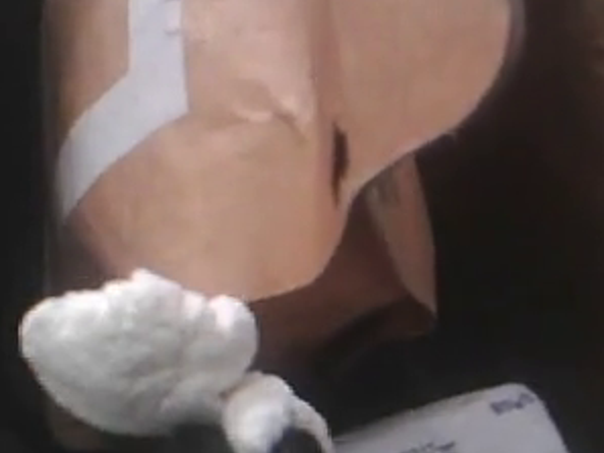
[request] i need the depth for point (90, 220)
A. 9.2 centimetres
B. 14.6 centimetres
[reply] B
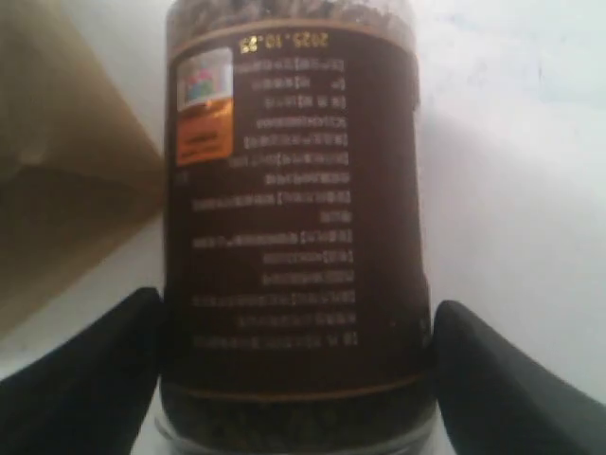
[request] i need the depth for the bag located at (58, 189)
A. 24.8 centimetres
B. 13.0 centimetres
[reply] B
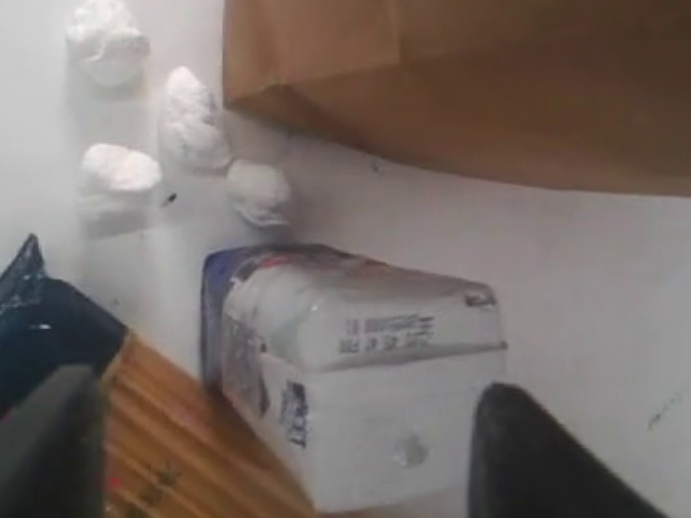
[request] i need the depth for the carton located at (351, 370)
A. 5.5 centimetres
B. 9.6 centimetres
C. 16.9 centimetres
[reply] C
